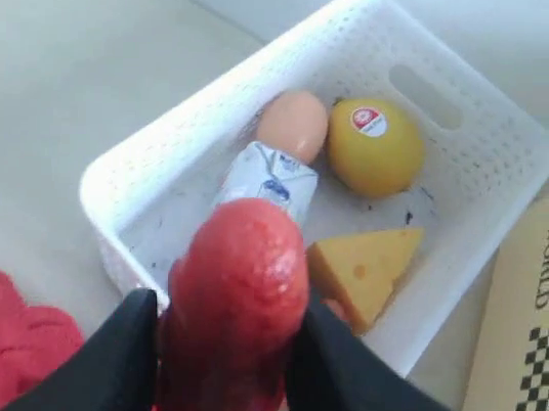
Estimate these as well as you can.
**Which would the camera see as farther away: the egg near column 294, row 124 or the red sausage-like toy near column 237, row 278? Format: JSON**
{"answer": "egg"}

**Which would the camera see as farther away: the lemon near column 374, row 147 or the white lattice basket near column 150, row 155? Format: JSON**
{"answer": "lemon"}

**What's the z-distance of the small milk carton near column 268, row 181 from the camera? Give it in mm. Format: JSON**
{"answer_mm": 264}

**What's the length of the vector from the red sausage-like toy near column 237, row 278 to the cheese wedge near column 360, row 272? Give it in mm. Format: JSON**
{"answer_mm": 202}

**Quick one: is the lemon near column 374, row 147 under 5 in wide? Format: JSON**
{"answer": true}

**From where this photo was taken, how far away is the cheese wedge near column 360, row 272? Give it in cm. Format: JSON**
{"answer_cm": 27.0}

